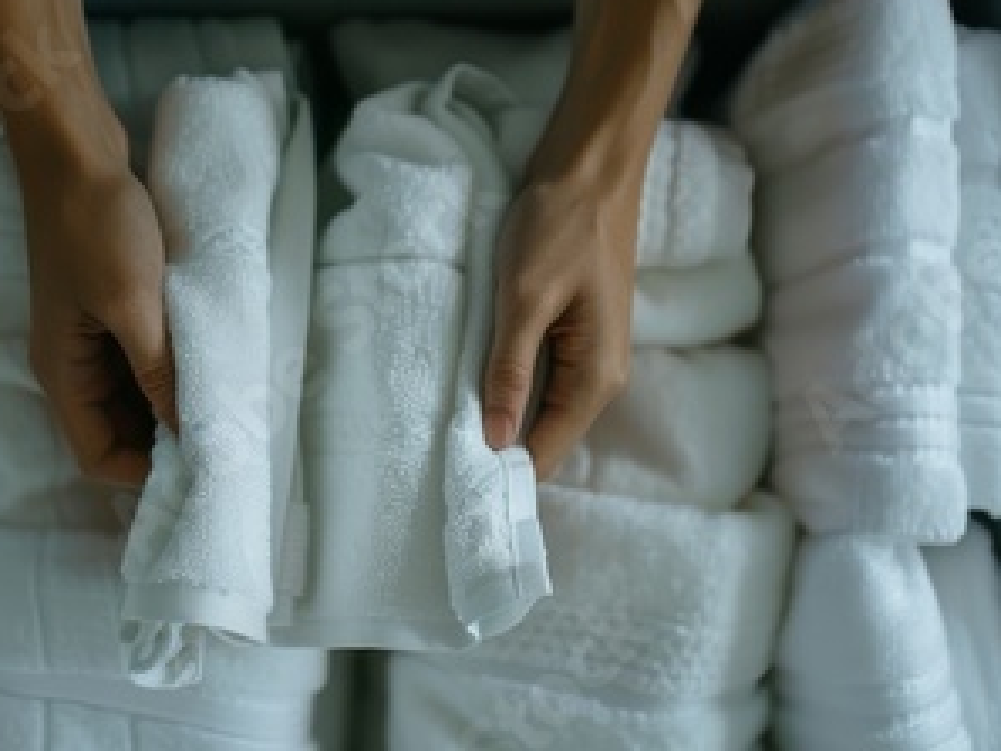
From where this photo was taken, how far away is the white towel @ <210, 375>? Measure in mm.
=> 763 mm
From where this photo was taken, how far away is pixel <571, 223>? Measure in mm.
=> 784 mm
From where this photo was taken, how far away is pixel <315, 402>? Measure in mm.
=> 802 mm
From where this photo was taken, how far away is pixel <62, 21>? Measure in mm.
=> 802 mm
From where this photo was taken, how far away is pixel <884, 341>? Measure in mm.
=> 793 mm
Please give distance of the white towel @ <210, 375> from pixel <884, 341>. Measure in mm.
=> 300 mm
